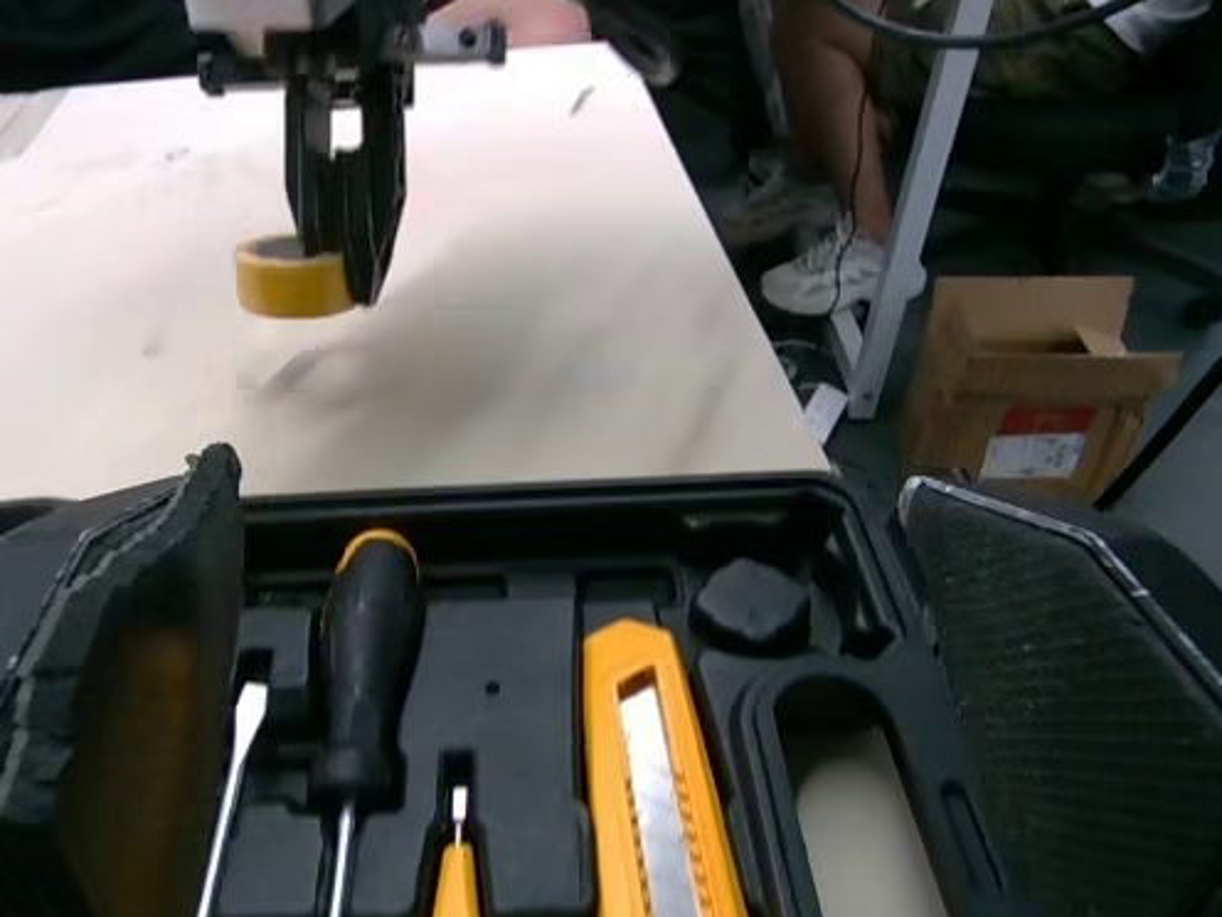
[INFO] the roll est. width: 3.6cm
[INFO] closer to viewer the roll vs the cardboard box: the roll
